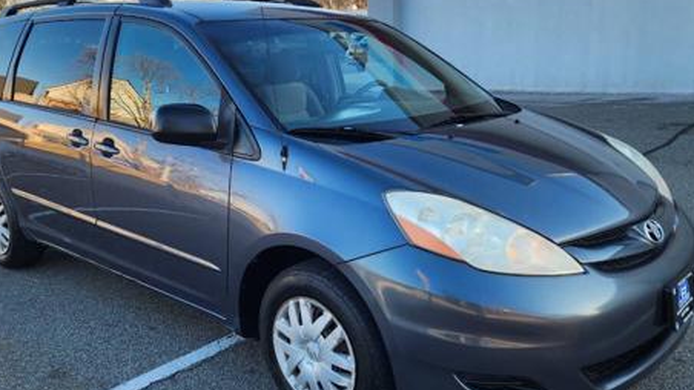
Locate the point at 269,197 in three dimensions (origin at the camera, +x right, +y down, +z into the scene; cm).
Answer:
(-31, 1, 281)

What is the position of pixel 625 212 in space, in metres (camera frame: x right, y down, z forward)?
(1.05, 0.07, 2.67)

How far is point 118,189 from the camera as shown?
353 centimetres

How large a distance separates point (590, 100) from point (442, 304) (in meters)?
10.2

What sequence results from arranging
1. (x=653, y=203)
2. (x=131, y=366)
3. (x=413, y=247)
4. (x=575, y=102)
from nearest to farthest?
1. (x=413, y=247)
2. (x=653, y=203)
3. (x=131, y=366)
4. (x=575, y=102)

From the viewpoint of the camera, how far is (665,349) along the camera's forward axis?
262cm

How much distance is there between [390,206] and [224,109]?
0.98 metres

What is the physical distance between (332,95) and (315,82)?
101 mm

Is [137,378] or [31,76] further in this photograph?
[31,76]

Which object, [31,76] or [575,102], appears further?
[575,102]

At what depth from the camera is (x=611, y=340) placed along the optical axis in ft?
7.83

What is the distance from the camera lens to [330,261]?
8.46ft

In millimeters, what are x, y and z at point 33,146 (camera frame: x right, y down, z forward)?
(-1846, -284, 4166)

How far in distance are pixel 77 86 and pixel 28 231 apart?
116cm

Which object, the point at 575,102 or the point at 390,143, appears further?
the point at 575,102

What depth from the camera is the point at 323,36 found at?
143 inches

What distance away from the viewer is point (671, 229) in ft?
9.30

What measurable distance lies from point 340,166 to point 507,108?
4.95 ft

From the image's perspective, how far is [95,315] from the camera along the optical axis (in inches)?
160

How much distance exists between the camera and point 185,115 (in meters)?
2.94

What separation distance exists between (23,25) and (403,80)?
8.33 feet

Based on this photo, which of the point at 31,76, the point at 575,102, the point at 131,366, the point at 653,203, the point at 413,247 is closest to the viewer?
the point at 413,247

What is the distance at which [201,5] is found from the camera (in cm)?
369
